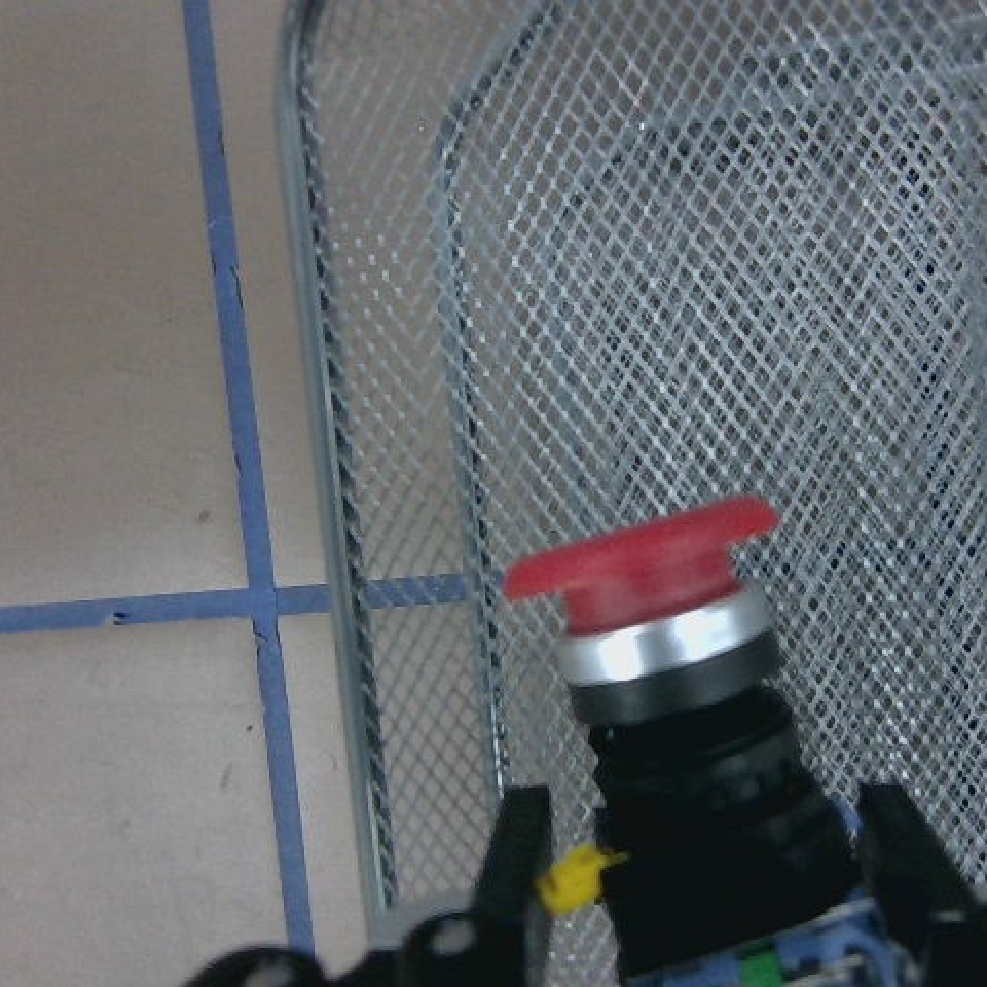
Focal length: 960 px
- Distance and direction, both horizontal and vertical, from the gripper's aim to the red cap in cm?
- About 0.6 cm left and 4.2 cm up.
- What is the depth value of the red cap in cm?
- The red cap sits about 17.7 cm away.
